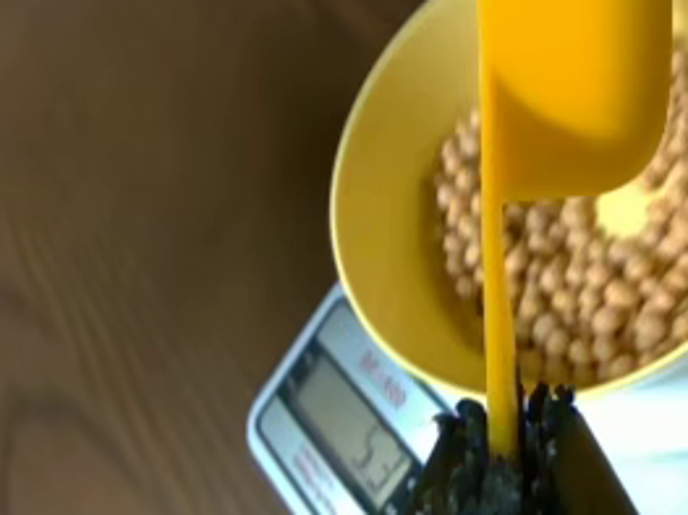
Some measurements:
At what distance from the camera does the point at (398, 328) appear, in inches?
~7.9 inches.

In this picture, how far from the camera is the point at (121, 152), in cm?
~43.0 centimetres.

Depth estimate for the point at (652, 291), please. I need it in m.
~0.194 metres.

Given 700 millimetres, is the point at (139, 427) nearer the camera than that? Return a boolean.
True

